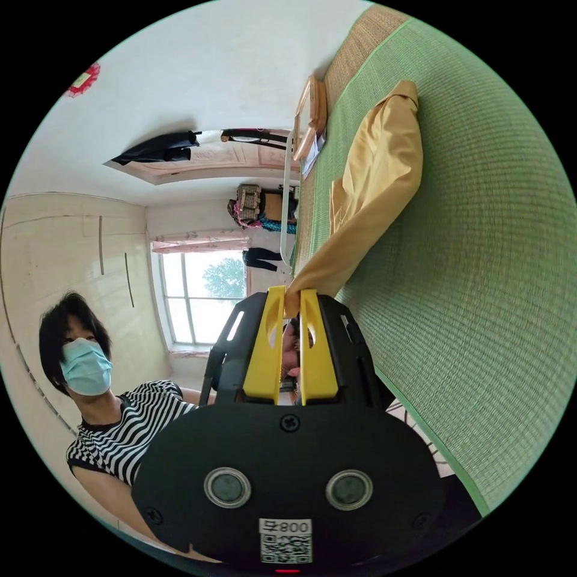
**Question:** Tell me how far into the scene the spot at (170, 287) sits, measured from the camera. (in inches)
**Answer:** 159.5 in.

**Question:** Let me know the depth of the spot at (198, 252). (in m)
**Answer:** 3.645 m.

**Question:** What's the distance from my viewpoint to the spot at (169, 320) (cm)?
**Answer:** 435.2 cm.

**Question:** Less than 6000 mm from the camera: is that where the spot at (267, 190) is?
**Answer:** Yes.

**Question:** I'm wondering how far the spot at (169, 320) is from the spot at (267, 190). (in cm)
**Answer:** 457.4 cm.

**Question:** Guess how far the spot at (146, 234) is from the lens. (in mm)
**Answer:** 3170 mm.

